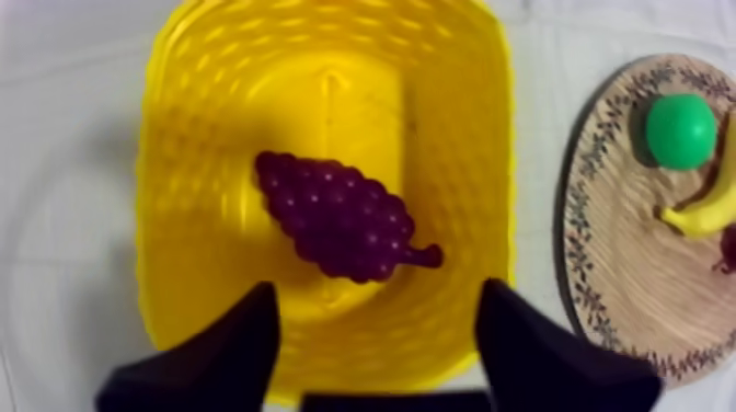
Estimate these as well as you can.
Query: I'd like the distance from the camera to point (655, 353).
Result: about 0.312 m
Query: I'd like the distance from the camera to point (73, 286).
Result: about 0.303 m
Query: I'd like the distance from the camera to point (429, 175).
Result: about 0.295 m
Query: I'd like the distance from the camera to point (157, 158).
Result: about 0.201 m
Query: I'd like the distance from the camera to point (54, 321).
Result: about 0.302 m
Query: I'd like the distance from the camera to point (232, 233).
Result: about 0.298 m
